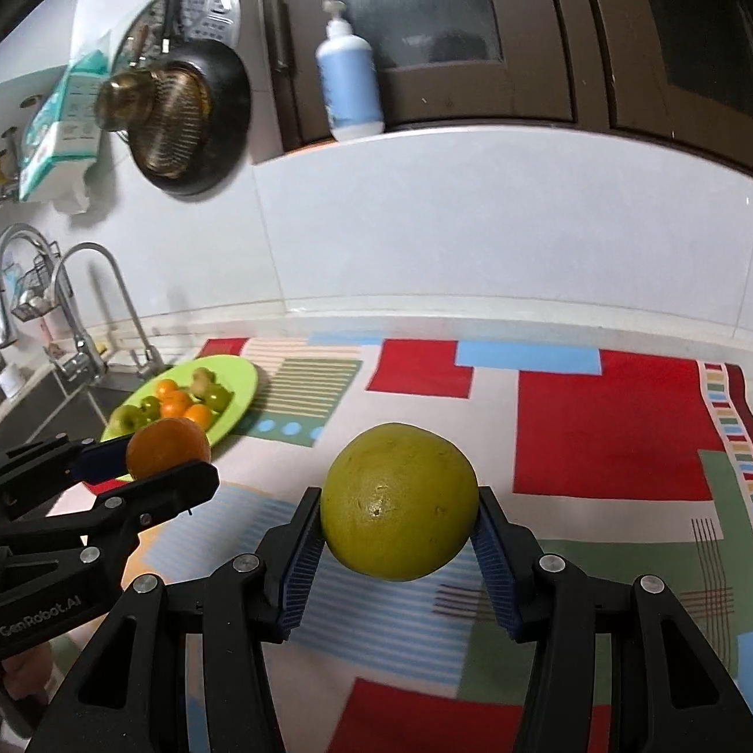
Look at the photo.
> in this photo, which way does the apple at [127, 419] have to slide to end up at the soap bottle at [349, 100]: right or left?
right
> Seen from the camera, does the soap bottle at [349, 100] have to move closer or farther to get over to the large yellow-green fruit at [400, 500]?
closer
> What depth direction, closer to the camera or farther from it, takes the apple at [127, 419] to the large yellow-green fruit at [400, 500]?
closer
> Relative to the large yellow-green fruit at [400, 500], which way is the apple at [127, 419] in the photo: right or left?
left
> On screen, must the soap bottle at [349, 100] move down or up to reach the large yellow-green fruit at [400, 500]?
down
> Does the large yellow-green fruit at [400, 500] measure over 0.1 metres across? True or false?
false
